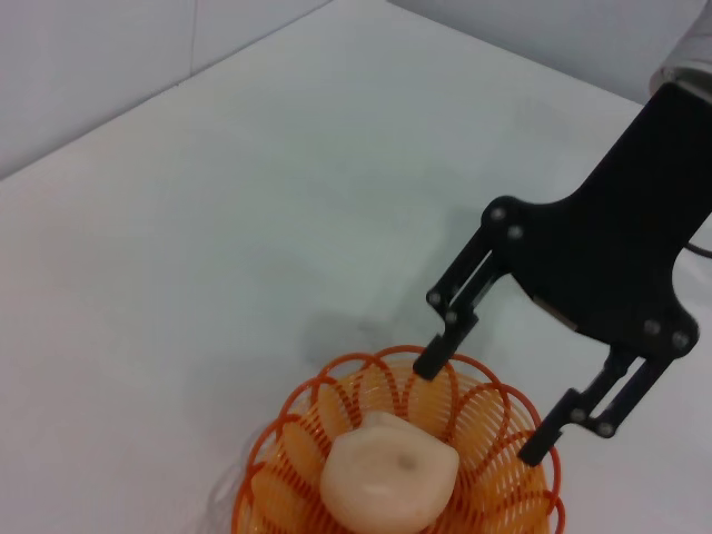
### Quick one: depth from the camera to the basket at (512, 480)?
About 33 centimetres.

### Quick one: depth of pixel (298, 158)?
About 55 centimetres.

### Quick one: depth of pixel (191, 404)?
About 36 centimetres.

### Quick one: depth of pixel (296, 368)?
About 39 centimetres.

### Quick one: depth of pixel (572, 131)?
About 71 centimetres.

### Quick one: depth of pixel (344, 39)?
About 75 centimetres.

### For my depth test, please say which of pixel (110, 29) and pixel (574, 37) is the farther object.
Pixel (574, 37).

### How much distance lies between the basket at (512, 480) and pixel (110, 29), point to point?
About 40 centimetres.

